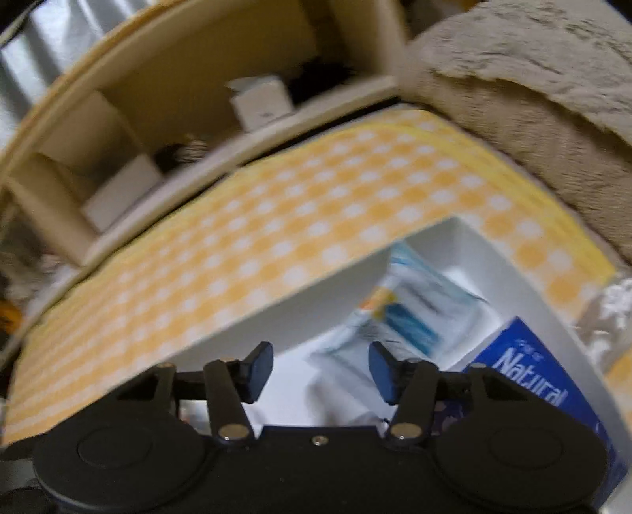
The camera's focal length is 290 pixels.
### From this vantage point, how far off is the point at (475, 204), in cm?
roughly 23.8 cm

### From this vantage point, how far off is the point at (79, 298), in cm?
roughly 39.7 cm

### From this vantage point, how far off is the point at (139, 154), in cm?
roughly 44.5 cm

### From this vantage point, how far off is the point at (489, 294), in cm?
roughly 17.5 cm

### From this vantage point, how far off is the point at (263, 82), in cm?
roughly 40.7 cm

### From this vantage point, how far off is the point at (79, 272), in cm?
roughly 42.2 cm

